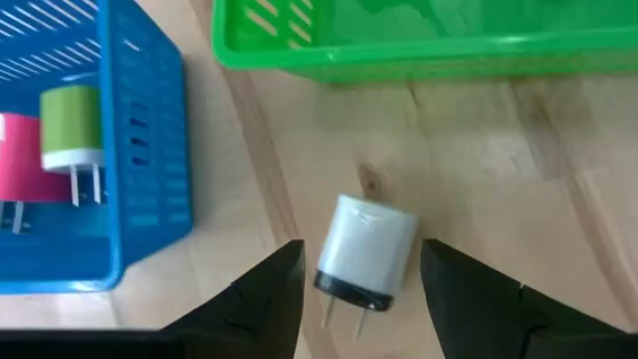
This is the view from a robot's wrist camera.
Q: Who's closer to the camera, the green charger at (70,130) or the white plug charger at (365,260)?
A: The white plug charger
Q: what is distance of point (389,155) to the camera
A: 144 mm
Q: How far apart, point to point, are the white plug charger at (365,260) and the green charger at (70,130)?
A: 131 mm
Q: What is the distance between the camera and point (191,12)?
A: 173 mm
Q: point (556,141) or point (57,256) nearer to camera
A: Point (556,141)
